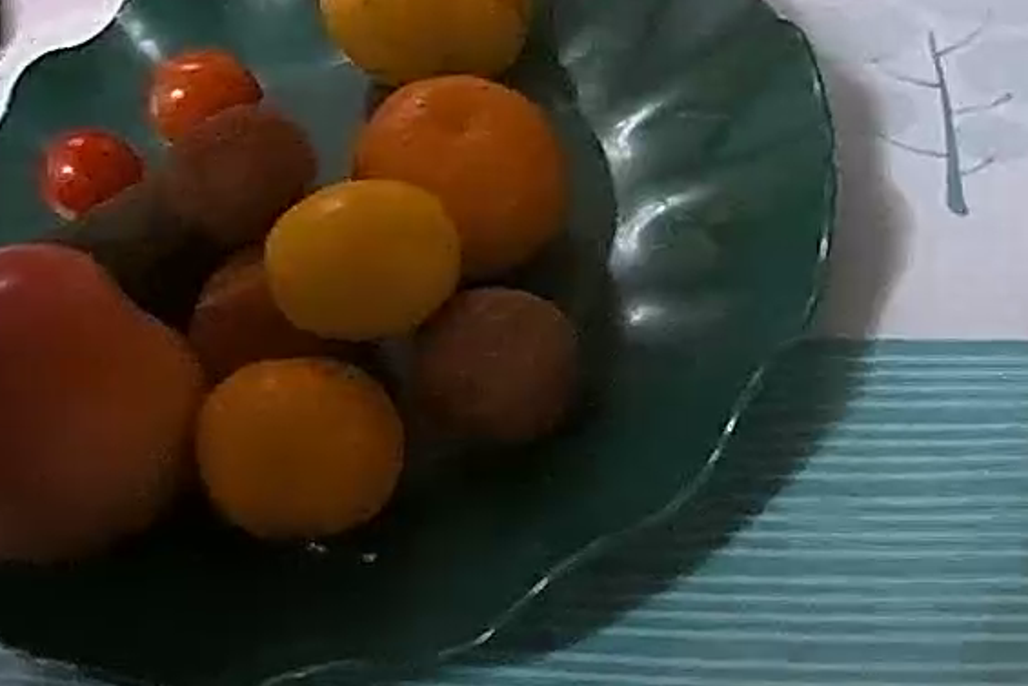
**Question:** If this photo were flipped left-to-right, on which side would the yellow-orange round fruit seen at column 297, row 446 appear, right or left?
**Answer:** Right.

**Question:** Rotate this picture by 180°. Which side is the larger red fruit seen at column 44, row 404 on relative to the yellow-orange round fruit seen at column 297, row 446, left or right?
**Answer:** Right.

